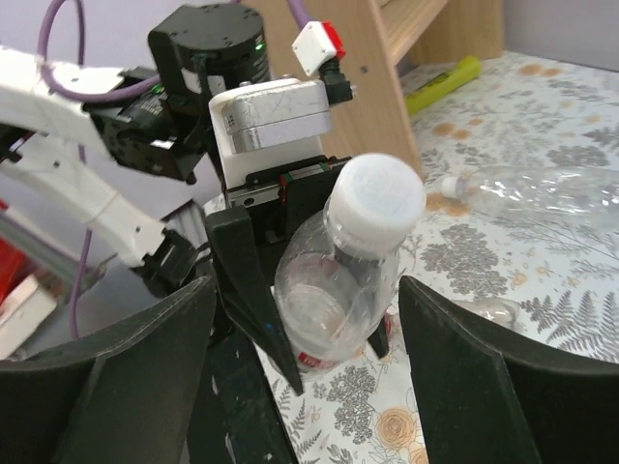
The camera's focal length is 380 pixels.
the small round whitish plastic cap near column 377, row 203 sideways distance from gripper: Right: 2.5 cm
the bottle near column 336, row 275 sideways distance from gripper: Right: 1.3 cm
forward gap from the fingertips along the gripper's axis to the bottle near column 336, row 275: 1.8 cm
